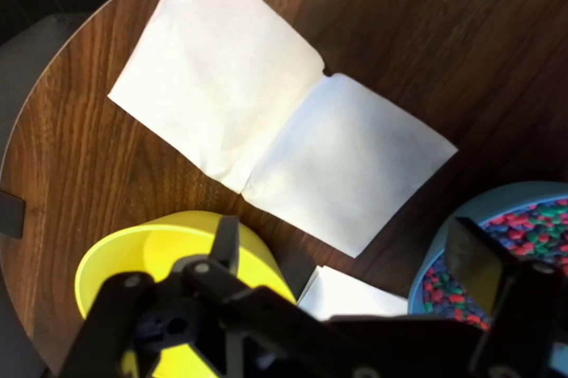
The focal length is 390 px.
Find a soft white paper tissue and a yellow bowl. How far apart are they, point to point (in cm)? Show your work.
Soft white paper tissue: at (306, 143), depth ≈ 27.6 cm
Yellow bowl: at (145, 247), depth ≈ 34.2 cm
Offset across the image ≈ 16.0 cm
Depth offset = 34.2 − 27.6 = 6.6 cm
Total distance = √(offset across the image² + depth offset²) = √(16.0² + 6.6²) = 17.3 cm
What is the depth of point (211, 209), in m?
0.319
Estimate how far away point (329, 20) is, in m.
0.234
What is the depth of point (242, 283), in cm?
10.5
